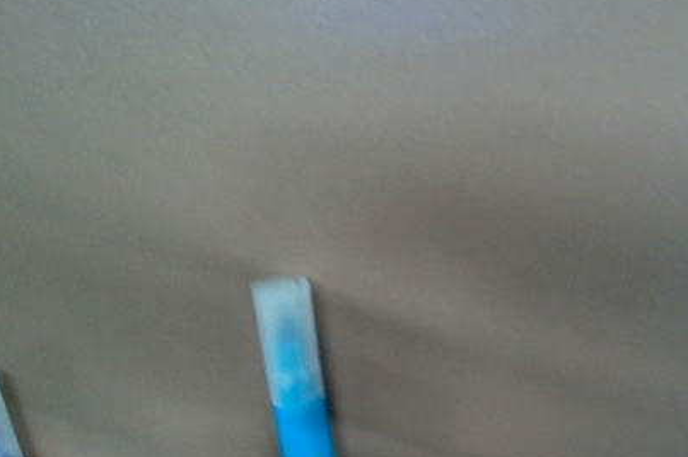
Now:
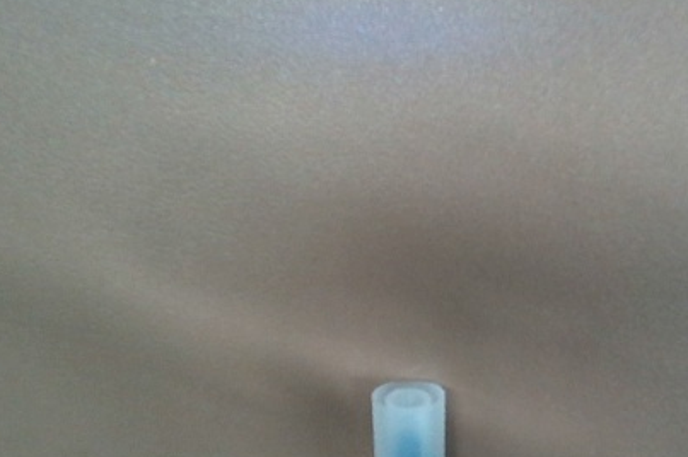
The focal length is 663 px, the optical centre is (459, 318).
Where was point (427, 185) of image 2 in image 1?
[307, 120]
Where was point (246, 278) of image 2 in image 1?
[174, 198]
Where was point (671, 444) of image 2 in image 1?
[516, 326]
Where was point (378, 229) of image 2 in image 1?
[272, 156]
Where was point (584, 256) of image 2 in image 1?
[432, 175]
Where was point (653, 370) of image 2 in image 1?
[495, 266]
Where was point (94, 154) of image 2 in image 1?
[51, 101]
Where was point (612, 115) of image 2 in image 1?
[443, 62]
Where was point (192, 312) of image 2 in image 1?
[134, 226]
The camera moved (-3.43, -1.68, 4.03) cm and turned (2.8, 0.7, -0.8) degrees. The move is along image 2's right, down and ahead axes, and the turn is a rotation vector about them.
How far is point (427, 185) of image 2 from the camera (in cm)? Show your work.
In image 1: (307, 120)
Lens distortion: small
Without the rotation = (307, 120) rotated by (-2.8, -0.7, 0.8) degrees = (303, 152)
Parallax in x = 303 − 427 = -124 px
Pixels from centre = 303 − 459 = -156 px
Depth = (focal length × move right − pixels from centre × move ahead) / parallax = (663 × (-3.43) − (-156) × 4.03) / (-124) = (-2274.09 − (-628.68)) / (-124) = -1645.41 / (-124) = 13.3 cm
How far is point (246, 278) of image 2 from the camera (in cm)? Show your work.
In image 1: (174, 198)
Lens distortion: small
Without the rotation = (174, 198) rotated by (-2.8, -0.7, 0.8) degrees = (168, 227)
Parallax in x = 168 − 246 = -78 px
Pixels from centre = 168 − 459 = -291 px
Depth = (focal length × move right − pixels from centre × move ahead) / parallax = (663 × (-3.43) − (-291) × 4.03) / (-78) = (-2274.09 − (-1172.73)) / (-78) = -1101.36 / (-78) = 14.1 cm
